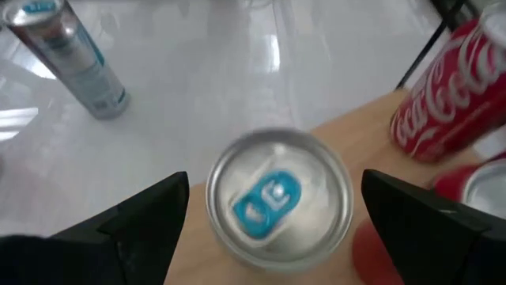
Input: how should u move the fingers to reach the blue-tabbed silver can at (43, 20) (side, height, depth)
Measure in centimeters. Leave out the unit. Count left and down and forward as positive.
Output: [18.7, -7.5, 14.3]
